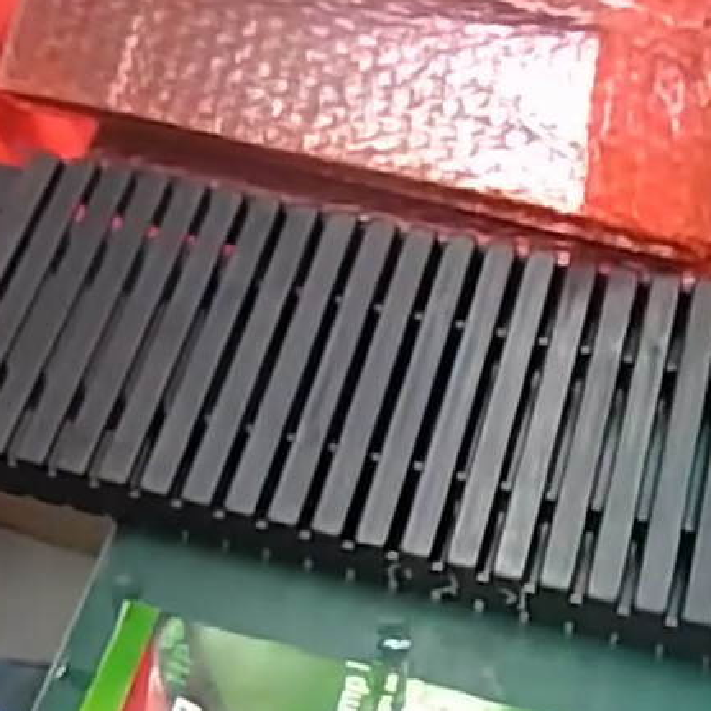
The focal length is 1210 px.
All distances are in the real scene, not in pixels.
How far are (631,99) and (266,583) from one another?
21.8cm

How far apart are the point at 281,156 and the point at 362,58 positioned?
0.048 metres

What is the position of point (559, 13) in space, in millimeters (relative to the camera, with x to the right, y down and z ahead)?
(75, -125, 474)

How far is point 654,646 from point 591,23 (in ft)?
0.753

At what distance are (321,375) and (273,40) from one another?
0.449 feet

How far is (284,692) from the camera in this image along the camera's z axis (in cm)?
40.4

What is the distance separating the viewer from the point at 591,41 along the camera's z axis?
18.43 inches

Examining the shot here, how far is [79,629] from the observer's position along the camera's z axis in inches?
16.43

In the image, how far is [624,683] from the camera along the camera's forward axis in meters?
0.402

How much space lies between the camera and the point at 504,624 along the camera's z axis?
0.417 metres

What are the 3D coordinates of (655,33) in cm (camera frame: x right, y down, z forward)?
(10.8, -11.4, 46.1)

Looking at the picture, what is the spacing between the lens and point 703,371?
44.0 centimetres

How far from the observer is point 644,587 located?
0.389m

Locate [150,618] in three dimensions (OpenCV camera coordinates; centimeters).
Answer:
(-7.3, 9.3, 42.0)

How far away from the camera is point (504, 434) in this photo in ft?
1.403

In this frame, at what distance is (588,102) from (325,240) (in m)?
0.108

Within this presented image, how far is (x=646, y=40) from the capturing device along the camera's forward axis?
462 millimetres
